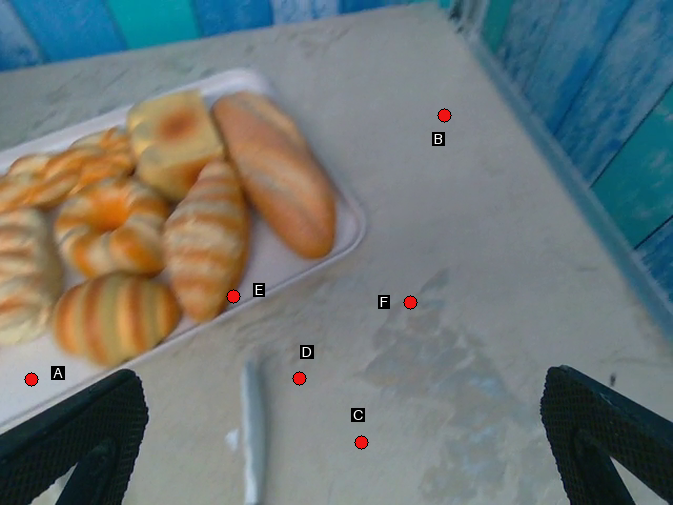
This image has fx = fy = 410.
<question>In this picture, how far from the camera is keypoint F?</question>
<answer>339 mm</answer>
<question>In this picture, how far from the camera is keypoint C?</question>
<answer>288 mm</answer>
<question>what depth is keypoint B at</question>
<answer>445 mm</answer>
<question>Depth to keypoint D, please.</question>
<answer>310 mm</answer>
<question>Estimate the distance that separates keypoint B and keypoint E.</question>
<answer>292 mm</answer>
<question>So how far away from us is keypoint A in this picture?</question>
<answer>307 mm</answer>
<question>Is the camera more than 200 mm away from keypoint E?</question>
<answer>yes</answer>
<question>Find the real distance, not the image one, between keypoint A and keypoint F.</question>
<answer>298 mm</answer>
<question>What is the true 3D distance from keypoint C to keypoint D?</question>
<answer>63 mm</answer>
